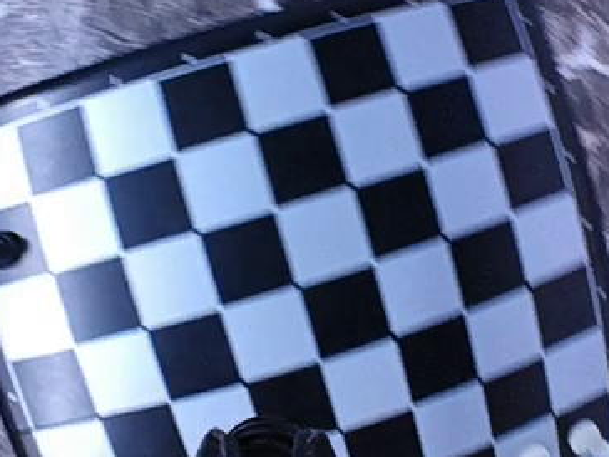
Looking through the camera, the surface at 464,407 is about 0.235 metres away.
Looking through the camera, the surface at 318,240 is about 0.226 metres away.
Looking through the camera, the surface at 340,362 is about 0.229 metres away.
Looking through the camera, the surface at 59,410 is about 0.220 metres away.
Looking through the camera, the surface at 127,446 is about 0.223 metres away.
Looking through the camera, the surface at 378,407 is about 0.231 metres away.
